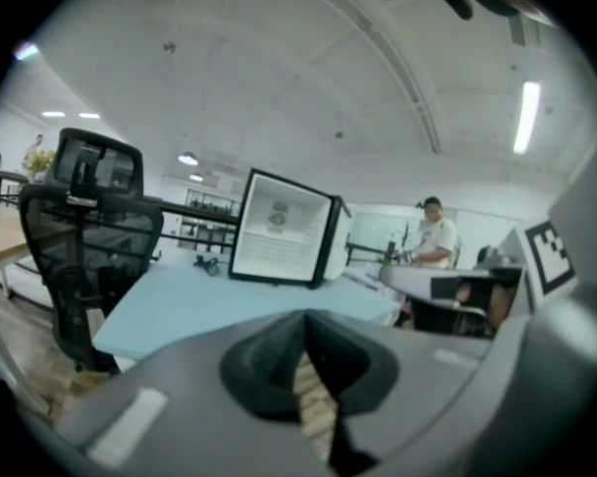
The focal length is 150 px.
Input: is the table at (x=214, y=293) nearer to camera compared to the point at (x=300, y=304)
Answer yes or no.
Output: Yes
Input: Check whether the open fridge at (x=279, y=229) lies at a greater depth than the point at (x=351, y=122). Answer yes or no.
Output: No
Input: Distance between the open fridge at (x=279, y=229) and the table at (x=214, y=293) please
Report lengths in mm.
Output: 486
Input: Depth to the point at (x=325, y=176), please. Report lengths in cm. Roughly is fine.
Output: 362
